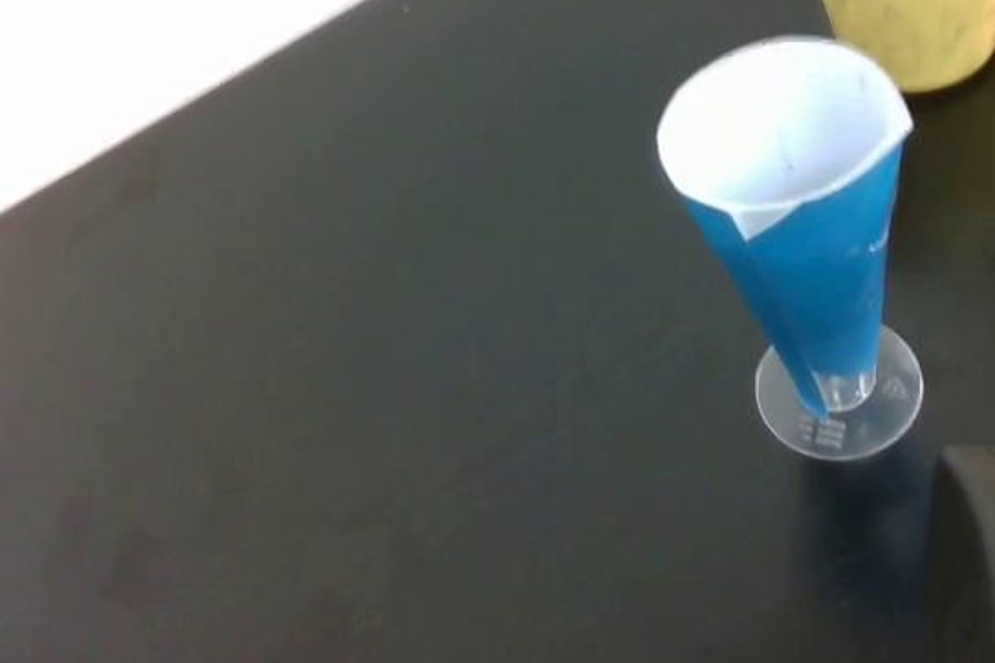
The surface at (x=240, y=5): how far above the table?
~3.1 centimeters.
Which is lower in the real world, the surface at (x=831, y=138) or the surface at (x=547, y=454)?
The surface at (x=547, y=454).
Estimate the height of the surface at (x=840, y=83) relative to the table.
~12.2 centimeters.
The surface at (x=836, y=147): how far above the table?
~10.6 centimeters.
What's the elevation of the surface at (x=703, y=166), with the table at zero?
~11.8 centimeters.
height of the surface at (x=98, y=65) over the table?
~4.1 centimeters.
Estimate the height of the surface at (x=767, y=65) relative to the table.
~12.6 centimeters.
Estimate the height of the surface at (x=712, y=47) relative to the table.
~0.0 centimeters.
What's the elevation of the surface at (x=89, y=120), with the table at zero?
~1.8 centimeters.
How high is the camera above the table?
~31.9 centimeters.
